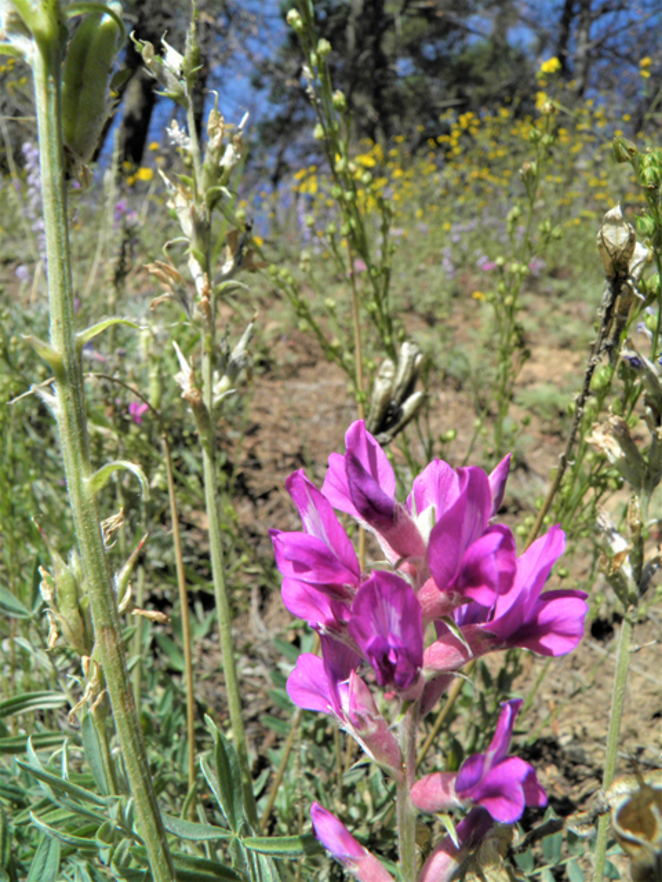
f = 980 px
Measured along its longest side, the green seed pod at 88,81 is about 0.7 inches.
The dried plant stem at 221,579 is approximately 0.1 inches in width.
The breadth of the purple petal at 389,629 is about 0.3 inches.
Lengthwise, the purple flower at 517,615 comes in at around 0.9 inches.
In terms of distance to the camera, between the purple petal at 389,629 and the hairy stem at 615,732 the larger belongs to the hairy stem.
